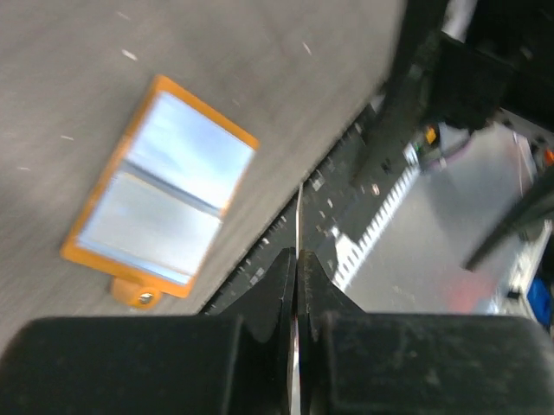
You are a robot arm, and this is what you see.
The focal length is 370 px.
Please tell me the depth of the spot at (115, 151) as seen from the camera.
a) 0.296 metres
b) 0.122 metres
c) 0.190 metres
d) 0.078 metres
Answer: a) 0.296 metres
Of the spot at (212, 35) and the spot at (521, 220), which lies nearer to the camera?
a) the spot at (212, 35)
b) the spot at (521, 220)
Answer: b) the spot at (521, 220)
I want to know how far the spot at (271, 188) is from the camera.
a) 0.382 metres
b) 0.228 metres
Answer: a) 0.382 metres
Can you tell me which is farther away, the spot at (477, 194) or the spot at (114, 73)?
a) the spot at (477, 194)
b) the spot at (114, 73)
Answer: a) the spot at (477, 194)
